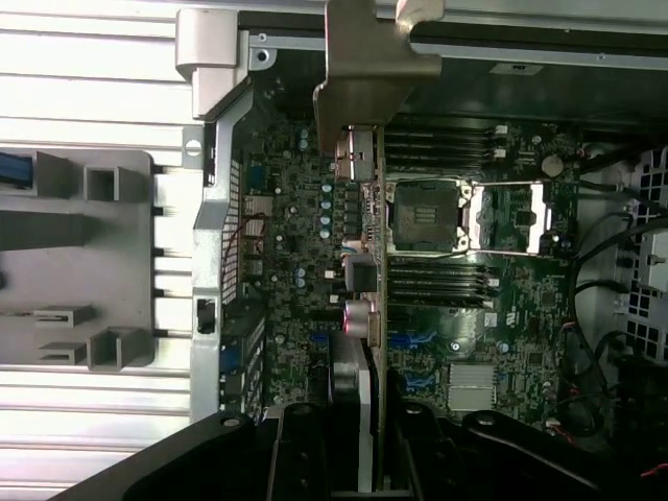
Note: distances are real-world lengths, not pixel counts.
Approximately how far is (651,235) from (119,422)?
1.628ft

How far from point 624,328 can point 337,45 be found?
1.410 ft

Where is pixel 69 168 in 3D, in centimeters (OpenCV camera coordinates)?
(-24.6, -8.1, 37.9)

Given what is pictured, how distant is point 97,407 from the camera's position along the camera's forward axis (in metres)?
0.404

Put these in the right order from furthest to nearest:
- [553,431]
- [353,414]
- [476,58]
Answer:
1. [553,431]
2. [476,58]
3. [353,414]

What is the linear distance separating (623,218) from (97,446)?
0.560 metres

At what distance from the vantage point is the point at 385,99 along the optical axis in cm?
10.6

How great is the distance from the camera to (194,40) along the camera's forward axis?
0.220 m

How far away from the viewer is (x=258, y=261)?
36.1 centimetres

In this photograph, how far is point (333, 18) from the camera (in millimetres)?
95

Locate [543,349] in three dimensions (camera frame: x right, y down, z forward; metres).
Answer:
(0.199, 0.089, 0.387)

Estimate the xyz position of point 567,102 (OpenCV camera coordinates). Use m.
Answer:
(0.179, -0.117, 0.312)

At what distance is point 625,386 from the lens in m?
0.338

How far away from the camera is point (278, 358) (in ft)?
1.260

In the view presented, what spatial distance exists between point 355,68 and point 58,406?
45.8 centimetres

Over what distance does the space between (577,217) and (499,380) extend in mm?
170

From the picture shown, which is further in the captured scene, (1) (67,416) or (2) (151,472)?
(1) (67,416)

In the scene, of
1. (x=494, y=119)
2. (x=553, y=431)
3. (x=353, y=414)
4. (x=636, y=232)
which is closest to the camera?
(x=353, y=414)

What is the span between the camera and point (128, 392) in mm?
404

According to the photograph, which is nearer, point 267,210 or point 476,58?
point 476,58

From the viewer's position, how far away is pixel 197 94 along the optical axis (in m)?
0.226

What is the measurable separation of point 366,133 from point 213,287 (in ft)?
0.465

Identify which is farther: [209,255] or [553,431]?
[553,431]
